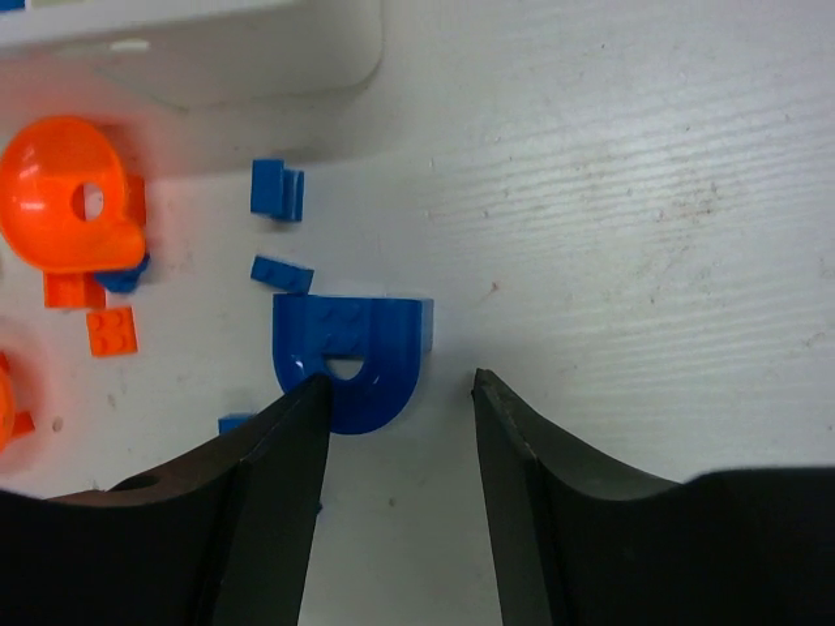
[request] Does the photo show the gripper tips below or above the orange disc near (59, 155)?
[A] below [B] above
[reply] [A] below
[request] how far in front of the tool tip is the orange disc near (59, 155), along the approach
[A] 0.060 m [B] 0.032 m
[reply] [A] 0.060 m
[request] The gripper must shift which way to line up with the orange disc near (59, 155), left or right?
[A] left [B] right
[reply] [A] left
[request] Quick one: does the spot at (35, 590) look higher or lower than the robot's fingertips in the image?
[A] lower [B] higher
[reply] [A] lower
